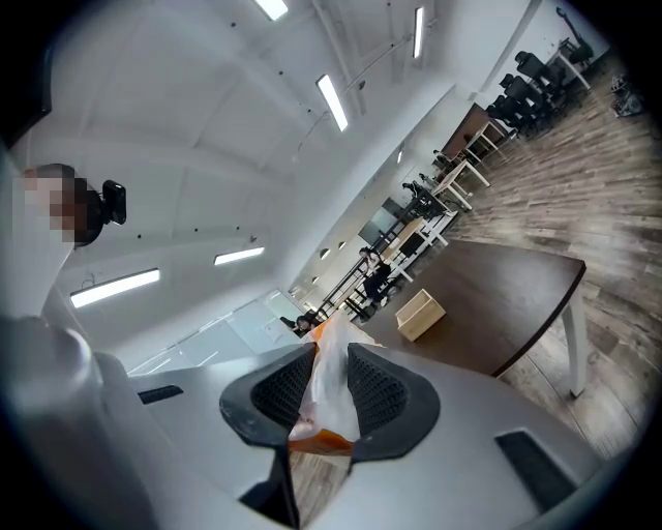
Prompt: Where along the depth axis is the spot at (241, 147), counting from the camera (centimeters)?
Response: 198.5

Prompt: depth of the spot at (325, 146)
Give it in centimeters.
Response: 331.9

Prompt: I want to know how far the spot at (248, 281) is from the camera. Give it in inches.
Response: 161.3

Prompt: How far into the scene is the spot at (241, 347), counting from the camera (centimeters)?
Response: 255.2

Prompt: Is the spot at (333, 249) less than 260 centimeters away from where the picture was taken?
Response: no

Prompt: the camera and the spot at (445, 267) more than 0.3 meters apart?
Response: yes

